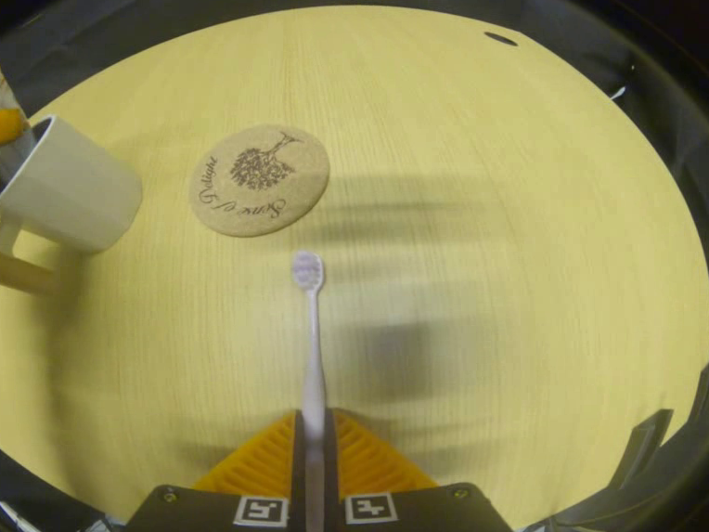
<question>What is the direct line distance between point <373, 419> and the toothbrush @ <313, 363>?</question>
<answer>4.9 cm.</answer>
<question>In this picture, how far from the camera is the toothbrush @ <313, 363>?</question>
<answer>15.2 cm.</answer>
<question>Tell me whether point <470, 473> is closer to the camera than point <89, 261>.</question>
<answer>Yes.</answer>
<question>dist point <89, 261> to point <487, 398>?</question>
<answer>30.8 cm.</answer>
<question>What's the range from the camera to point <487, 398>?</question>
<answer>14.9 cm.</answer>
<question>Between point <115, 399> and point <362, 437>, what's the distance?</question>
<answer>17.6 cm.</answer>
